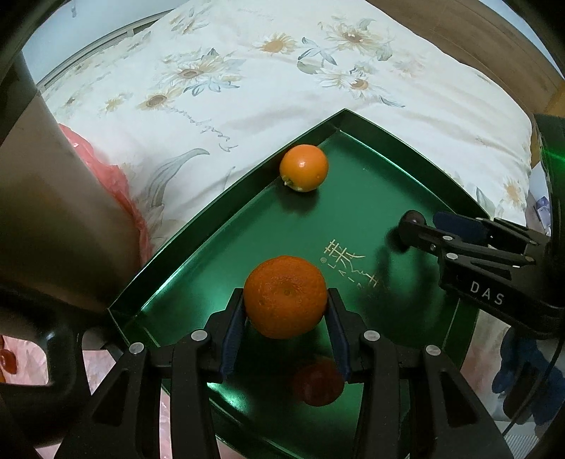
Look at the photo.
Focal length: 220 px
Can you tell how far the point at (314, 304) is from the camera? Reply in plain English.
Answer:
Approximately 10.0 cm.
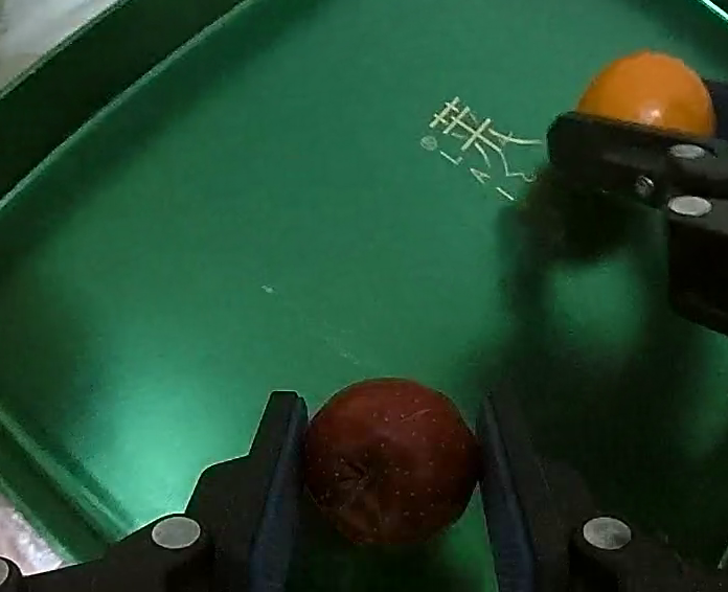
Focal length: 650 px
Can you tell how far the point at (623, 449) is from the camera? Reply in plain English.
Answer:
Approximately 15.5 cm.
